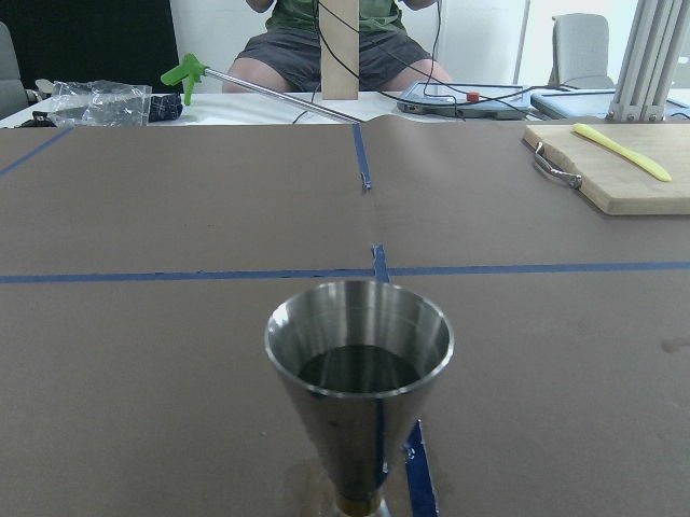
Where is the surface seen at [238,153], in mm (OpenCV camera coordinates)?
(-130, -132, 611)

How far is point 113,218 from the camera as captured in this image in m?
0.459

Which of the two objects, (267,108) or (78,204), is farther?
(267,108)

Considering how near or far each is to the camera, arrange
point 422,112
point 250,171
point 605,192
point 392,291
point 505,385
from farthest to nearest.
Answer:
1. point 422,112
2. point 250,171
3. point 605,192
4. point 505,385
5. point 392,291

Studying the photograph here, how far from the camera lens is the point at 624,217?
450mm

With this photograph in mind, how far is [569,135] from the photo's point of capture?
1.986ft

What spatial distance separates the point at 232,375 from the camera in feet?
0.920

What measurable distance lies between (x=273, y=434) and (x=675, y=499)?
0.180m

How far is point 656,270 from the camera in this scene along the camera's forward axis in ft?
1.219

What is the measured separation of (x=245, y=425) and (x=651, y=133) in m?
0.612

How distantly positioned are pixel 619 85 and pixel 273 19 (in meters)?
1.226

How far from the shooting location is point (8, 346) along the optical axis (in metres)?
0.304

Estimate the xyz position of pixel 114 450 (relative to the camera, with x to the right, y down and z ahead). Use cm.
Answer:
(-11.0, 9.0, 23.8)

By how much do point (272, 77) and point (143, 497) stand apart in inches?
53.33

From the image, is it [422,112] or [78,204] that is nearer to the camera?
[78,204]

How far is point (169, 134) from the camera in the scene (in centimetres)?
68.6

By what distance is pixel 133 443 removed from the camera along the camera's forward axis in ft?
0.792

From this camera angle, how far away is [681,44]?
2.128 feet

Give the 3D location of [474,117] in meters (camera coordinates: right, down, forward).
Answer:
(0.290, -0.322, 1.125)

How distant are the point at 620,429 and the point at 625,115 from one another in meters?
0.584

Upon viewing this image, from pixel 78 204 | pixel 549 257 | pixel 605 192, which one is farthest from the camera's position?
pixel 78 204

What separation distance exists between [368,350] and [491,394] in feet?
0.488

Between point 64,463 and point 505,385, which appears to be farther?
point 505,385
